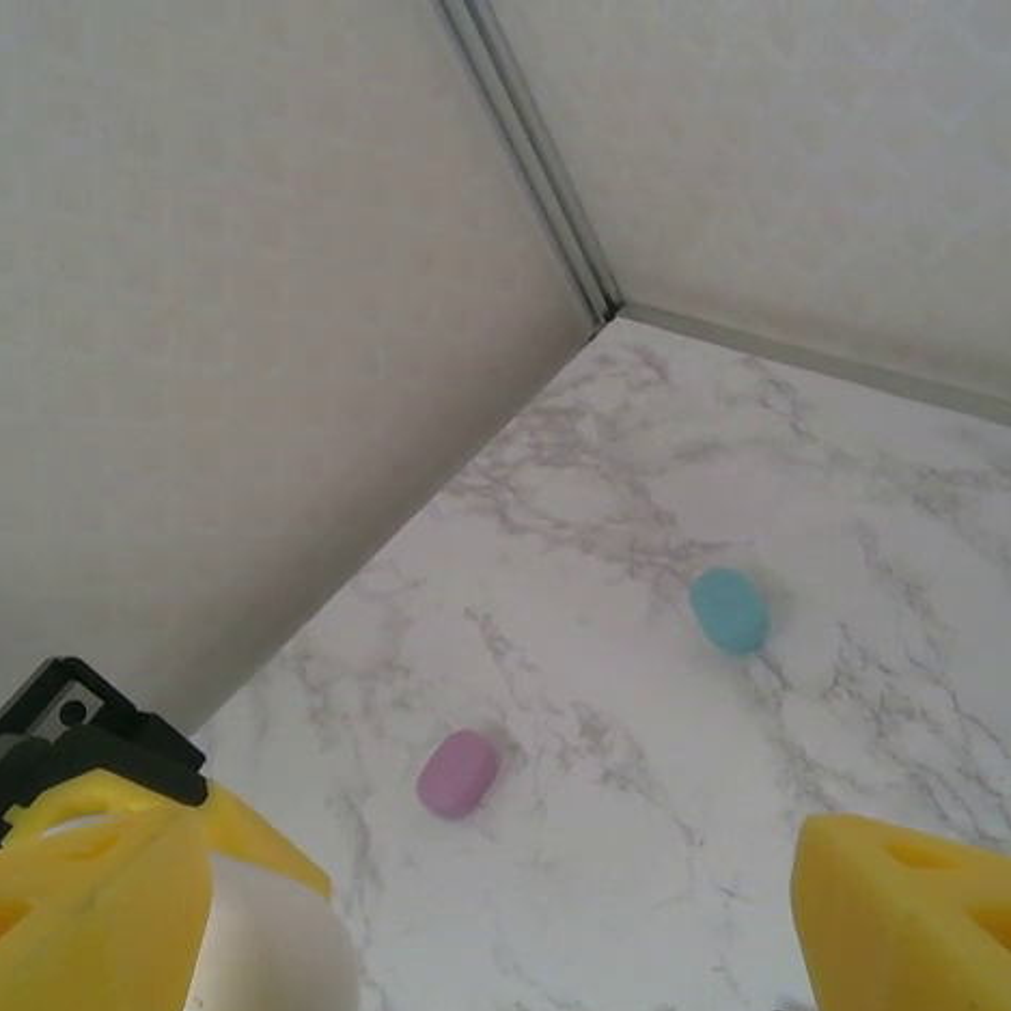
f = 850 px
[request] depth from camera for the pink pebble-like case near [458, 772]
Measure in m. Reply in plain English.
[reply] Seen from the camera, the pink pebble-like case near [458, 772] lies at a depth of 0.570 m.
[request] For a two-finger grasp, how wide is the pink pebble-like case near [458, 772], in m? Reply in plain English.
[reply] The true width of the pink pebble-like case near [458, 772] is 0.045 m.
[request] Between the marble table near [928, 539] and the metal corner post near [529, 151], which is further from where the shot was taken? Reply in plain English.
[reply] Between the marble table near [928, 539] and the metal corner post near [529, 151], the one that lies farther from the camera is the metal corner post.
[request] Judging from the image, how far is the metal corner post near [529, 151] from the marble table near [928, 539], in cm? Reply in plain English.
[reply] Taking depth into account, the metal corner post near [529, 151] and the marble table near [928, 539] are 49.5 cm apart.
